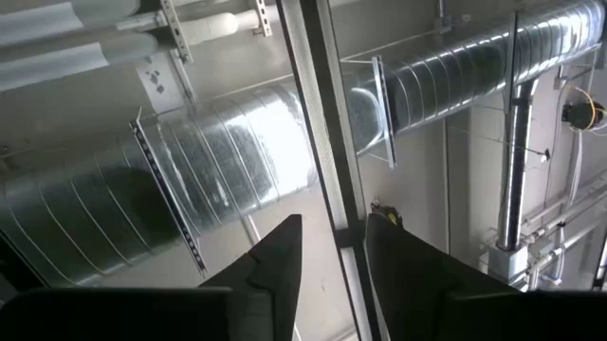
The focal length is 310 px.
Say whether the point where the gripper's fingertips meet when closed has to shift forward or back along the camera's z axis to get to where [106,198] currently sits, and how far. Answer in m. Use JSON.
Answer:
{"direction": "forward", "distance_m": 0.470}

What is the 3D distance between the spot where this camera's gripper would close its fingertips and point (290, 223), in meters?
0.019

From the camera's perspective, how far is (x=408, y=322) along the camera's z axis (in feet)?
0.236

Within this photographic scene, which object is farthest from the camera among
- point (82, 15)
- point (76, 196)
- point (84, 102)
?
point (84, 102)

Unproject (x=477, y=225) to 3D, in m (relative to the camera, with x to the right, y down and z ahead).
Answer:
(1.188, 0.372, 2.102)

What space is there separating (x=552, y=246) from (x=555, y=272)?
19.2 centimetres

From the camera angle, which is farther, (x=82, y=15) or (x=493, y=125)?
(x=493, y=125)

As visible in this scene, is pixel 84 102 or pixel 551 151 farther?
pixel 551 151

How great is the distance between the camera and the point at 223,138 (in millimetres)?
596

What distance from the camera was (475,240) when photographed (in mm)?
2148

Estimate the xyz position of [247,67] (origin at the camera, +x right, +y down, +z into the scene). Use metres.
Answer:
(-0.214, -0.389, 1.148)

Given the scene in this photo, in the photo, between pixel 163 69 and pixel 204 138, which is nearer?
pixel 204 138

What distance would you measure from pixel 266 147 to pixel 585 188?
2.759 m

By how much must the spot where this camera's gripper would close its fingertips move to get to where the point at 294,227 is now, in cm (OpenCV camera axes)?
(-1.4, -0.2, -1.8)

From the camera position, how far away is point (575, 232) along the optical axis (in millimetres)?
2266

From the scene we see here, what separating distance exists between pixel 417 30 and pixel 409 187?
824 millimetres

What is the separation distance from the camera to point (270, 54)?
1170mm

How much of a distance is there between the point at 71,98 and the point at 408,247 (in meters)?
1.199

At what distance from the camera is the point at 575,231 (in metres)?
2.267

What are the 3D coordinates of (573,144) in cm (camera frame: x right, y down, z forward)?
(183.9, -18.7, 208.6)

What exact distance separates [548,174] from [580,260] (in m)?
0.829

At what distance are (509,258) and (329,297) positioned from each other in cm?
124.2

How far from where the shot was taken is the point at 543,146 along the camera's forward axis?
1.989 metres

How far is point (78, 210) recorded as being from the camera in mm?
571

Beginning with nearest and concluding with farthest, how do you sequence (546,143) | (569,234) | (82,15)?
(82,15)
(546,143)
(569,234)

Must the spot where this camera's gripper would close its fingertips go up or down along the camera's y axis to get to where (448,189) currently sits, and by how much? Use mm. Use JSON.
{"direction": "down", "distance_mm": 94}

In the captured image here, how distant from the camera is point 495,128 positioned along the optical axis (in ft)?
6.090
